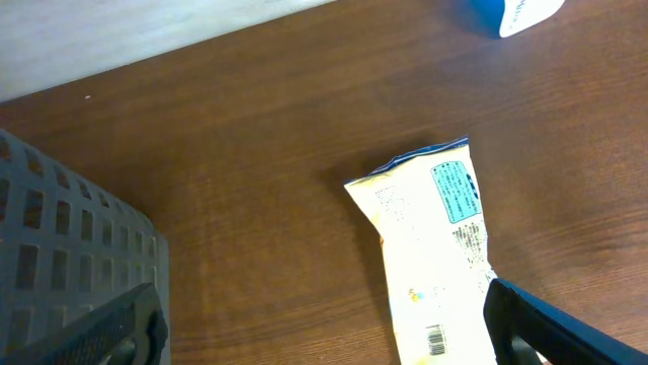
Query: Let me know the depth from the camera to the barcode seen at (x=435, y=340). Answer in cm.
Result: 30.4
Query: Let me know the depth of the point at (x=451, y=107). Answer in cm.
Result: 39.5
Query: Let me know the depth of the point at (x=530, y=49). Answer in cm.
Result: 40.6
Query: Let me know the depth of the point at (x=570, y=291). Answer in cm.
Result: 31.3
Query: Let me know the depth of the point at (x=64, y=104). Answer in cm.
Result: 48.7
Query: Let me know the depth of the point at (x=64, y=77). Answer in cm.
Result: 49.9
